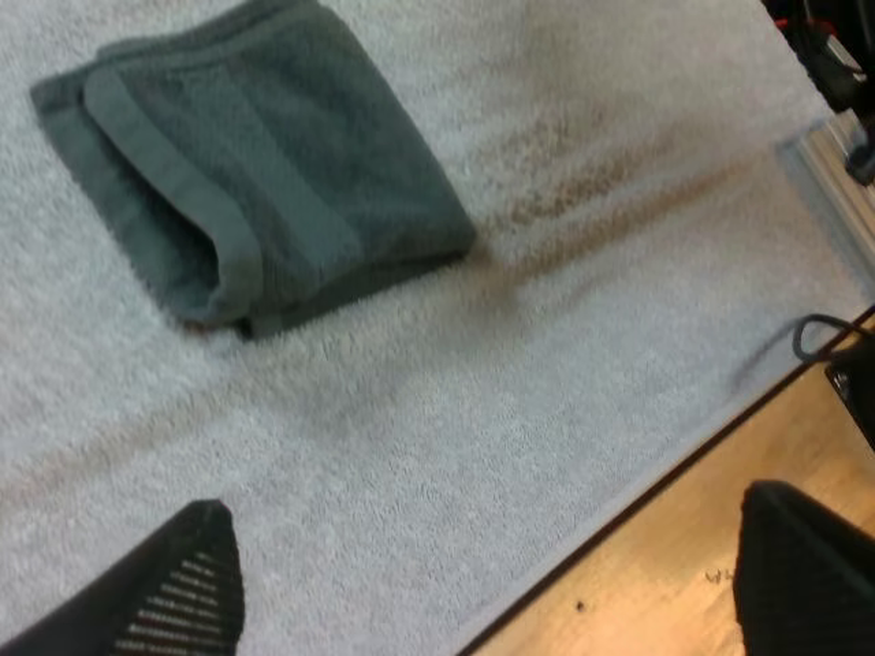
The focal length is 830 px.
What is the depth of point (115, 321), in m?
0.35
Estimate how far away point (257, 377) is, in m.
0.36
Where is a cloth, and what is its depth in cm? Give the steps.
Pixel: (268, 187)
Edges: (180, 36), (330, 308)
Size in pixels = √((330 - 180)² + (308 - 36)²) = 311 px
Real size ≈ 14.7 cm
Depth = focal length · real size / size in pixels = 830 · 14.7 / 311 = 39.2 cm
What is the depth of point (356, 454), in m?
0.37
